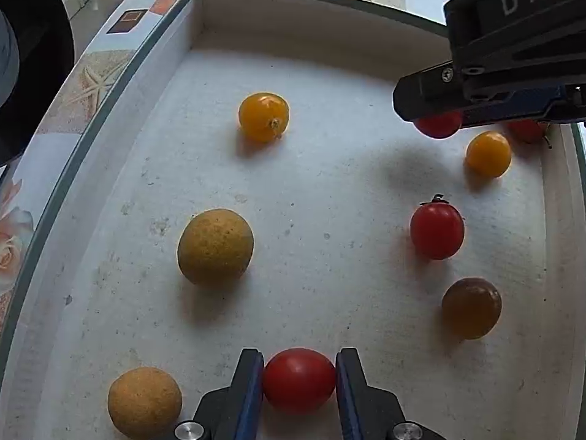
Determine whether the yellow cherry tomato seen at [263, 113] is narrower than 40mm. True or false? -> true
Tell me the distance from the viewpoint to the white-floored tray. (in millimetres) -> about 144mm
